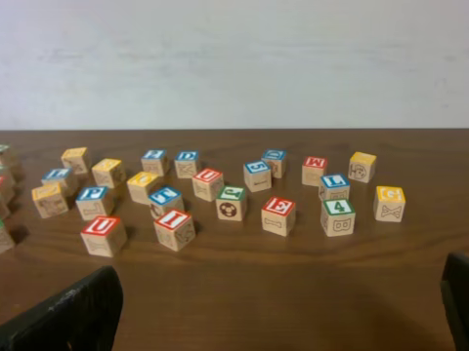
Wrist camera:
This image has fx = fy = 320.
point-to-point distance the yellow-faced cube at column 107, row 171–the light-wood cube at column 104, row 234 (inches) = 5.6
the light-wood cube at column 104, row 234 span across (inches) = 1.8
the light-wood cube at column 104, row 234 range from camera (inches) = 12.7
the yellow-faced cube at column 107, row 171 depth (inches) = 17.2
